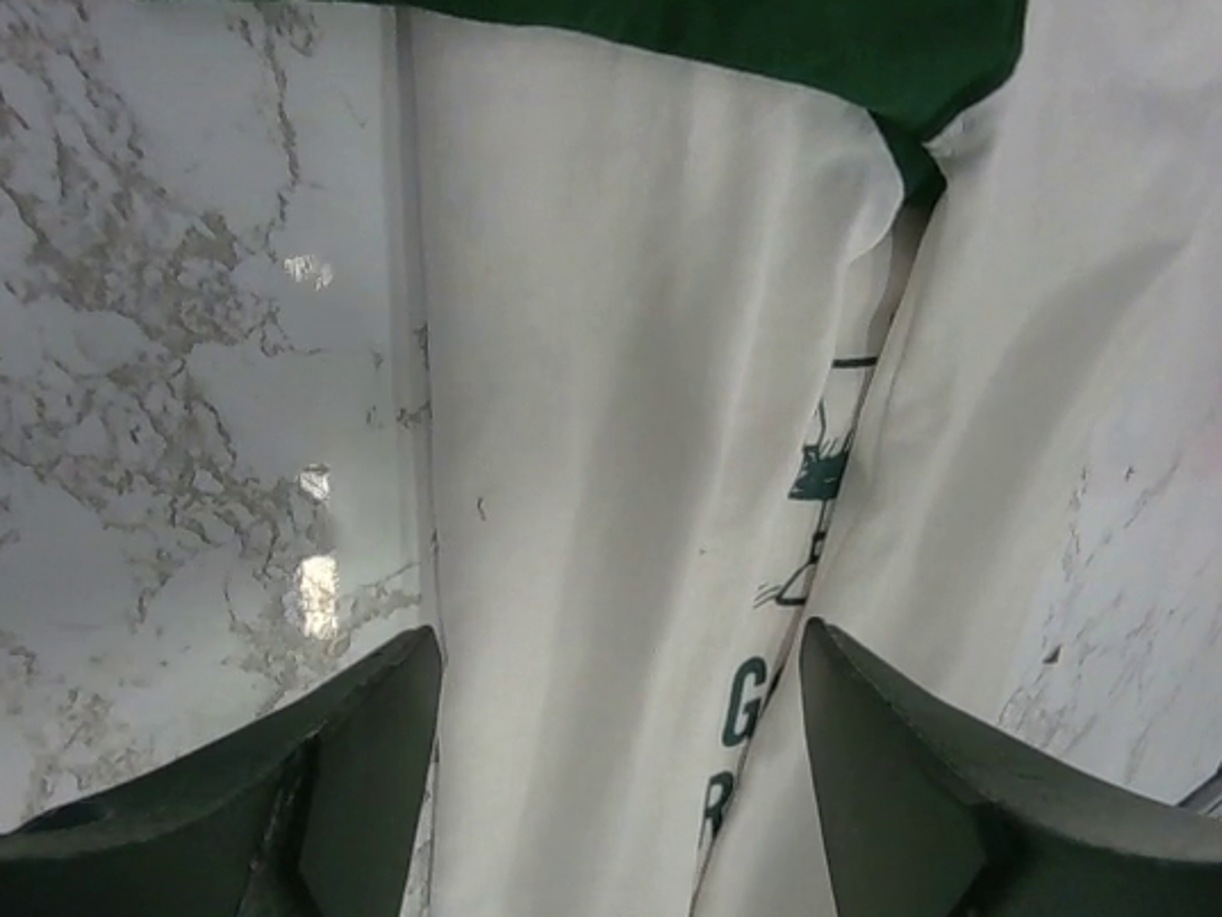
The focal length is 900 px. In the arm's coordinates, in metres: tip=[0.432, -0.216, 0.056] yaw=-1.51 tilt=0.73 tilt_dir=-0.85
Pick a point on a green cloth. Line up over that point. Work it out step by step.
Green cloth: pixel (913, 51)
Going straight down, the gripper lands at: (491, 546)
Gap right in the picture ≈ 0.081 m
Gap up in the picture ≈ 0.090 m
Picture right, in the arm's axes = (cos(yaw), sin(yaw)) = (cos(-1.51), sin(-1.51)) = (0.061, -0.998)
Picture up, in the arm's axes = (-sin(yaw), cos(yaw)) = (0.998, 0.061)
Move = gap right × picture right + gap up × picture up = 0.081 × (0.061, -0.998) + 0.090 × (0.998, 0.061) = (0.095, -0.075) m
New position = tip + move = (0.432, -0.216) + (0.095, -0.075) = (0.527, -0.291) m
Distance to move = √(0.095² + (-0.075)²) = 0.121 m
Lined up before the move (within 0.02 m)? 0.121 ≥ 0.02, so no
